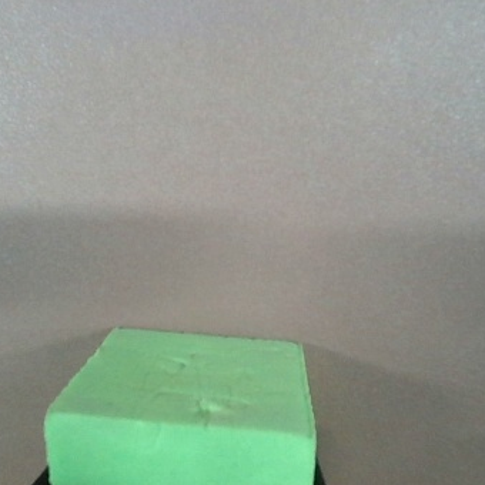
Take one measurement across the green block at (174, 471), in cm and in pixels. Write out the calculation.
Actual span ≈ 5.7 cm
Opposite edges: (50, 471), (313, 471)
Span in pixels = 313 − 50 = 263 px
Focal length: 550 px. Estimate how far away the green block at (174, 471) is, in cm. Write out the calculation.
Depth = focal length × actual span ÷ span in pixels = 550 × 5.7 ÷ 263 = 11.9 cm
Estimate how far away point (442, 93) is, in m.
0.154
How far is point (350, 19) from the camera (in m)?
0.152
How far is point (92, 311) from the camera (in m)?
0.175
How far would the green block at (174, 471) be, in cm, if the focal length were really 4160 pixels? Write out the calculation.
Depth = focal length × actual span ÷ span in pixels = 4160 × 5.7 ÷ 263 = 90.2 cm
